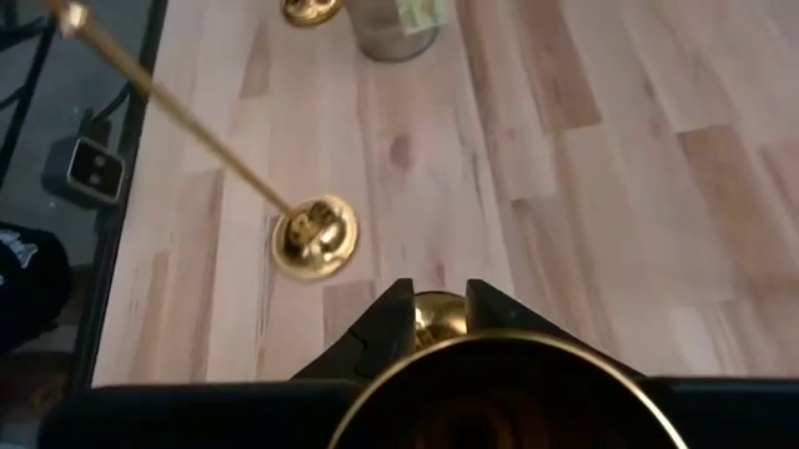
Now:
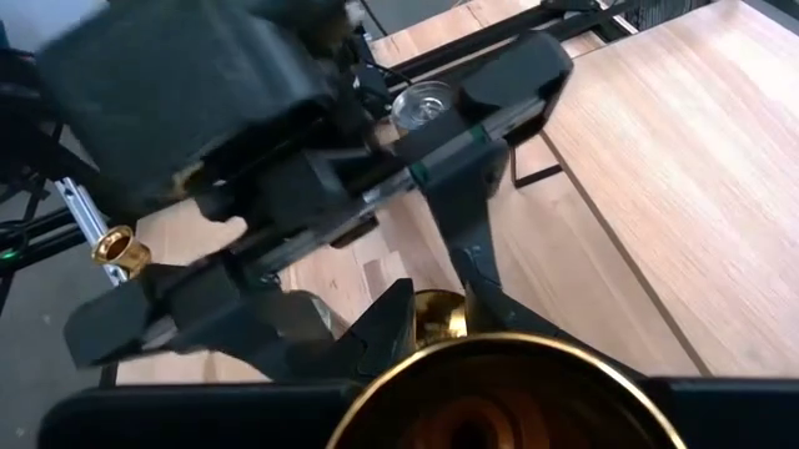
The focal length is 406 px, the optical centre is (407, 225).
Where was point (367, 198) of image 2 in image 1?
out of view
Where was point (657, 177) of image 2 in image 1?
out of view
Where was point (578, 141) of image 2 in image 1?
out of view
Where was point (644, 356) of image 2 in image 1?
[769, 48]
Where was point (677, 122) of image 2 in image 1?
out of view
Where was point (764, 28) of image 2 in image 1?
out of view
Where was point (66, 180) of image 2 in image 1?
out of view
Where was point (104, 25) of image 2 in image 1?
out of view
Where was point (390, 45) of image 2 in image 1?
out of view
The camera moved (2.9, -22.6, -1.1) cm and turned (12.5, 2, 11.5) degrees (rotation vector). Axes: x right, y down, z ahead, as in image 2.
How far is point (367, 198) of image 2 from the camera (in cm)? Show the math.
In image 1: out of view, so can't triangulate
Depth by eye ≈ 13.9 cm
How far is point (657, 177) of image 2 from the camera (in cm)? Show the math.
In image 1: out of view, so can't triangulate
Depth by eye ≈ 26.9 cm
